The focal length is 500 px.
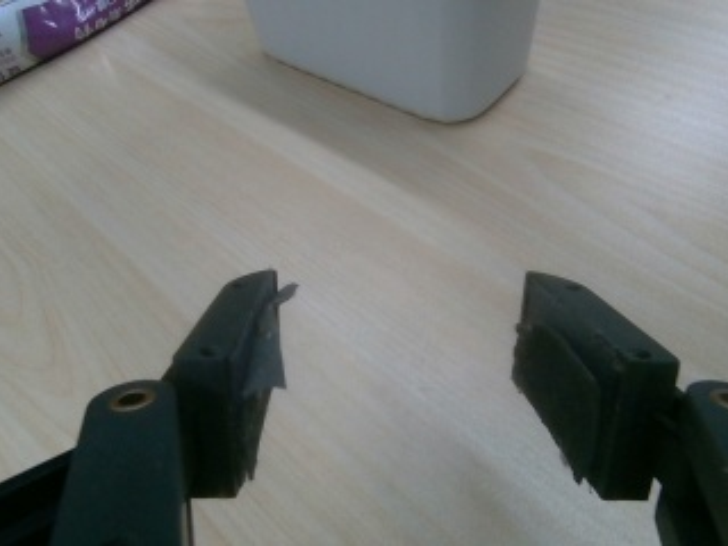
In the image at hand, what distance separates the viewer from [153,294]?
0.632 ft

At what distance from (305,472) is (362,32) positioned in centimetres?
17.7

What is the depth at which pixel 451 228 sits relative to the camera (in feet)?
0.638

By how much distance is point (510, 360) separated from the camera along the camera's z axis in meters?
0.162

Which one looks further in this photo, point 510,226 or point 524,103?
point 524,103

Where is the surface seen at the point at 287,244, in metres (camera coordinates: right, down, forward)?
(-0.031, -0.011, 0.199)

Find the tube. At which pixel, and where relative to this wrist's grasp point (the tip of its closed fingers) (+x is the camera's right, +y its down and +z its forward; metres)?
(10, 39), offset (-0.213, -0.143, 0.170)

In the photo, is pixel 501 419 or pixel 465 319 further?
pixel 465 319

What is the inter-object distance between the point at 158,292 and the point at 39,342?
0.156ft

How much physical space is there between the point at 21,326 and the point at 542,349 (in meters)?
0.195

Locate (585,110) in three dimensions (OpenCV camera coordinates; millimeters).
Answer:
(100, -73, 224)

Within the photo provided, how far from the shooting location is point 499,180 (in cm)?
20.5

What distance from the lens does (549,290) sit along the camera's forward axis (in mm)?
91

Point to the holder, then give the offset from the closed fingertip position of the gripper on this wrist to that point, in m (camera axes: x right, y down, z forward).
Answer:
(408, 53), offset (0.012, -0.097, 0.092)

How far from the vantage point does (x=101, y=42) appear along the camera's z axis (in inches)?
12.30

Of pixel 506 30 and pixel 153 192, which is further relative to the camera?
pixel 153 192

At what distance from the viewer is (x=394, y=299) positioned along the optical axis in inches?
7.06

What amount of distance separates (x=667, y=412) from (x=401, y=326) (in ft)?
0.349

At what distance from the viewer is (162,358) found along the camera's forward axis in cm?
17.6
